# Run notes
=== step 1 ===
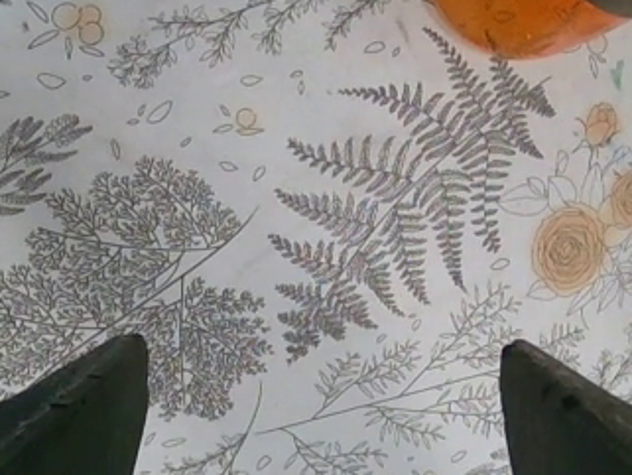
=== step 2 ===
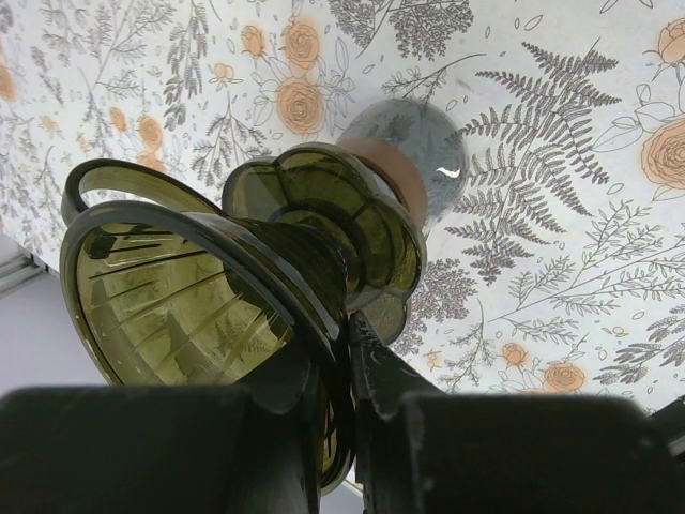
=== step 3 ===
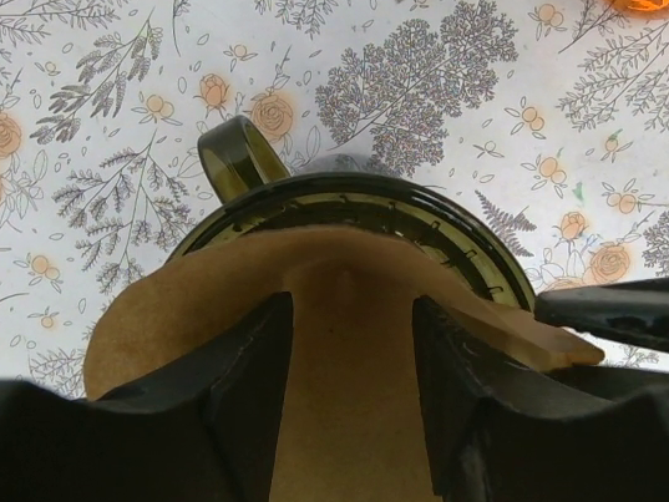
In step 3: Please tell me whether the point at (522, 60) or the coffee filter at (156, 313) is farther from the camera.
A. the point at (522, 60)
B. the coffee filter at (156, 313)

A.

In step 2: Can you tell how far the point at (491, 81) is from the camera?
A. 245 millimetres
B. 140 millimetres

A.

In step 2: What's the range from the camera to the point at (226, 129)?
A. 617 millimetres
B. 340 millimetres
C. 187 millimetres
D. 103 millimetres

B.

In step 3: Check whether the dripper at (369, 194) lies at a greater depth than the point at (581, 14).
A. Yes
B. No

B.

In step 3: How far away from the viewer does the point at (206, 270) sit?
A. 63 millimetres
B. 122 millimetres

B.

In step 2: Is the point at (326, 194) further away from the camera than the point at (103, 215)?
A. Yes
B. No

A.

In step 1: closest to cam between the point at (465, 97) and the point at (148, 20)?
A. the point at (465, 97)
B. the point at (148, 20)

B.

